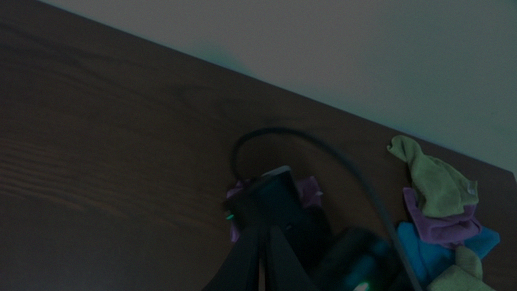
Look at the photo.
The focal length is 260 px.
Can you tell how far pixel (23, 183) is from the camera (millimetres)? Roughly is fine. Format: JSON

{"answer_mm": 372}

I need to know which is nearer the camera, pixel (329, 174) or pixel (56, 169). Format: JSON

{"answer": "pixel (56, 169)"}

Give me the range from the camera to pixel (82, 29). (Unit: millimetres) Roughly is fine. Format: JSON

{"answer_mm": 497}

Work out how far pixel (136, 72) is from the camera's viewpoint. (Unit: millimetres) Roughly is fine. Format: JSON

{"answer_mm": 505}

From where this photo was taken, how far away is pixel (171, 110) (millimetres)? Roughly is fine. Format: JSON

{"answer_mm": 501}

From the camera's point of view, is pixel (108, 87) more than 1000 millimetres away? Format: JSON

{"answer": false}

